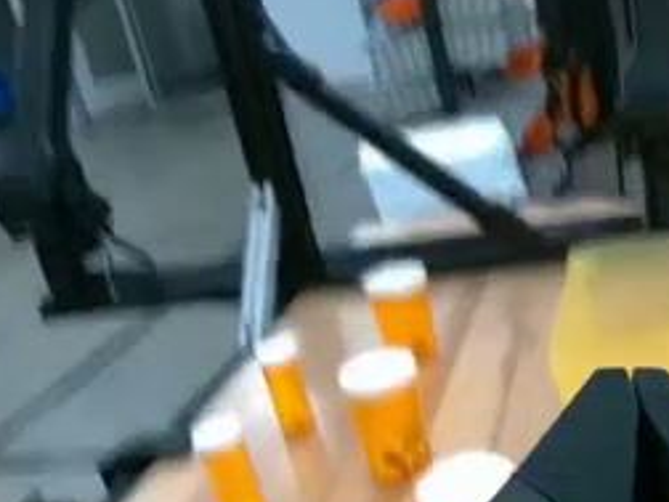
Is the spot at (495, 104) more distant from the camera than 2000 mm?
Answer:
Yep
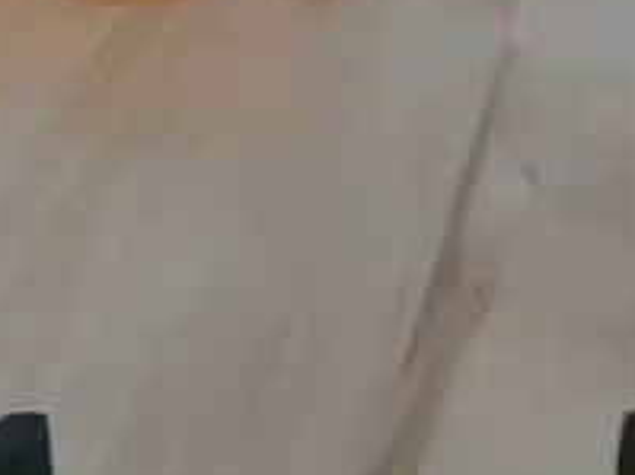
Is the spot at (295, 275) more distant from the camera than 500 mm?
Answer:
Nope
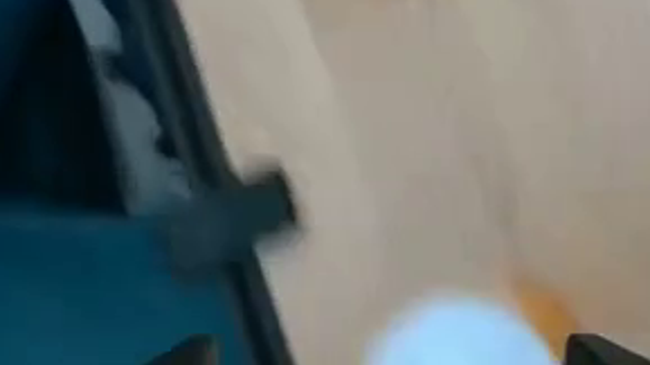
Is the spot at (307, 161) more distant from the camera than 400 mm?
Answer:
Nope
